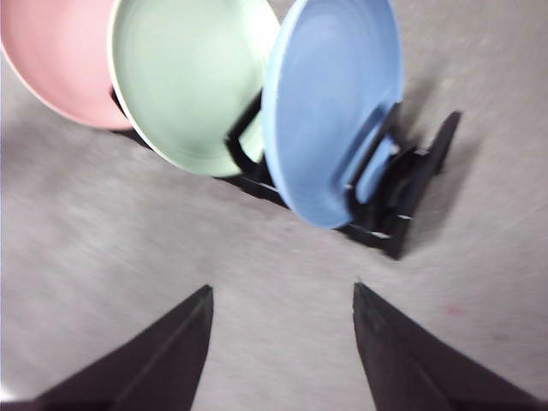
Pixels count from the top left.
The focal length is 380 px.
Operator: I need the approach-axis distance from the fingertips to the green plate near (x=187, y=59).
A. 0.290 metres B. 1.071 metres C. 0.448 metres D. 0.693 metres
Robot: A.
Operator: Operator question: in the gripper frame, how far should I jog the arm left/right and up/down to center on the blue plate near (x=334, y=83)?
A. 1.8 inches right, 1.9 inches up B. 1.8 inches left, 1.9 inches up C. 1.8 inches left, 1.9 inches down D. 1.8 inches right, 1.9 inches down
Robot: A.
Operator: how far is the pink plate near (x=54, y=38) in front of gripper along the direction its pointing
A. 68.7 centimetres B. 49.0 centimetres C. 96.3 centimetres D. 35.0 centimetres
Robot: D.
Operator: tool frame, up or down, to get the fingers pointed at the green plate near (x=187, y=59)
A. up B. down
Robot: A.
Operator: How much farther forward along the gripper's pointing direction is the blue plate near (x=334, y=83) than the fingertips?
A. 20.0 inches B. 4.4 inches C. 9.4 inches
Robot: C.
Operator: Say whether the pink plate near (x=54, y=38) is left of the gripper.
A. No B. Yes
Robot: B.
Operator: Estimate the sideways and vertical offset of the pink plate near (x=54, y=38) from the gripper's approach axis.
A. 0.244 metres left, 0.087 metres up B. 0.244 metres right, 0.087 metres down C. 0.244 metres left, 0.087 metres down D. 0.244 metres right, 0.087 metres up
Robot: A.
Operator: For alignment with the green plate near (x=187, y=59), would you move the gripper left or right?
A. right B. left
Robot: B.
